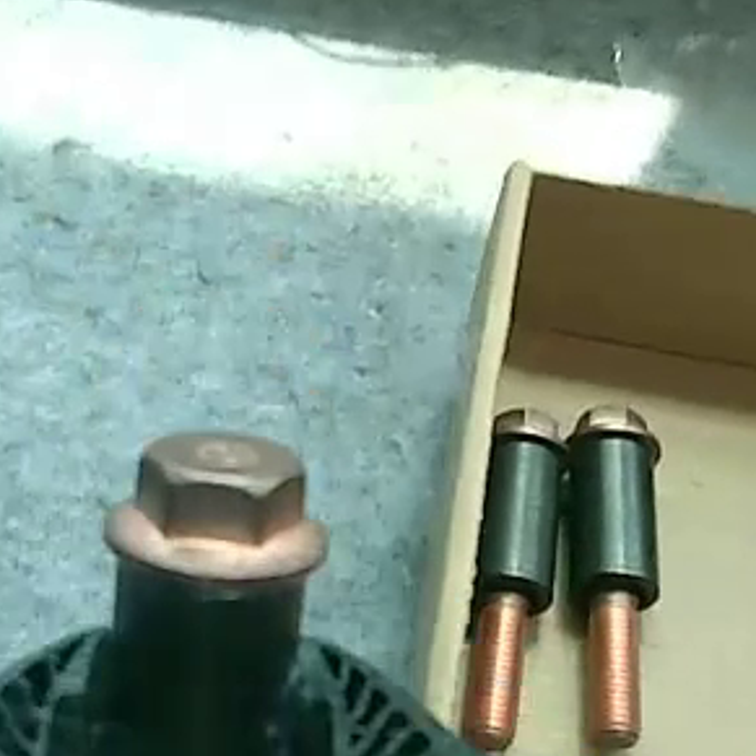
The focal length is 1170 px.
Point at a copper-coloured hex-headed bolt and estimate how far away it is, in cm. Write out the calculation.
Location: (609, 450)
Edge pixels: (614, 406), (614, 749)
Size in the image = 749 − 406 = 343 px
True size ≈ 7.4 cm
Distance from the camera = focal length × true size / size in the image = 1170 × 7.4 / 343 = 25.2 cm
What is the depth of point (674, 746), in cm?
22.9
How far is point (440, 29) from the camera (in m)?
0.378
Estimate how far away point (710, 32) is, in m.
0.383
